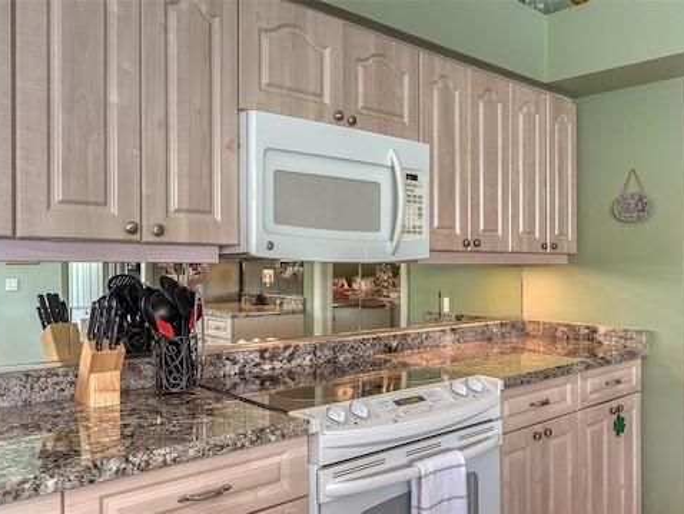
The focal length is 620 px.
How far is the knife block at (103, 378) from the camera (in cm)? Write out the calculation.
Opposite edges: (94, 342), (86, 407)
Physical size ≈ 17.4 cm
Size in the image = √((94 - 86)² + (407 - 342)²) = 65 px
Distance from the camera = focal length · physical size / size in the image = 620 · 17.4 / 65 = 166.0 cm
